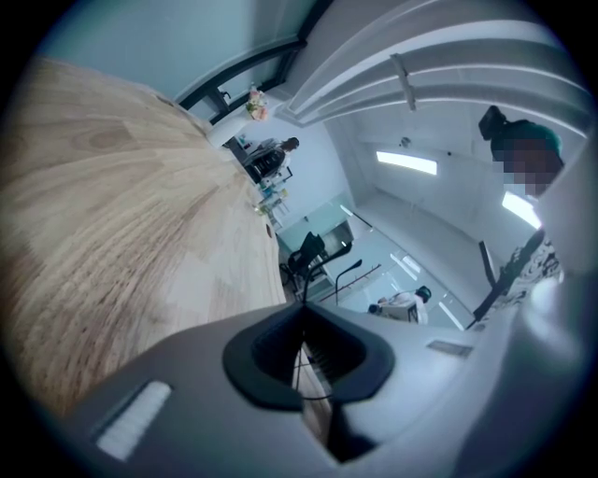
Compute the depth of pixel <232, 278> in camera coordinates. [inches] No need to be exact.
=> Depth: 9 in.
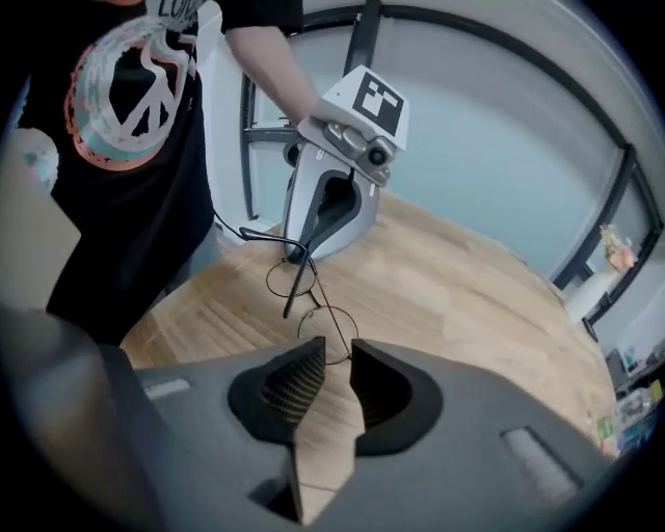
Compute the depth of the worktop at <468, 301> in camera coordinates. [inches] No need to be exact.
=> Depth: 8 in.
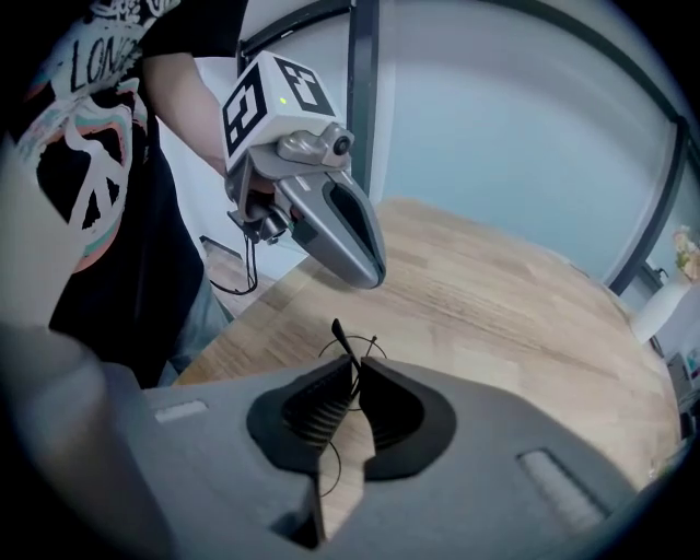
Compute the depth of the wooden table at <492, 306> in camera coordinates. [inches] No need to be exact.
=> Depth: 7 in.
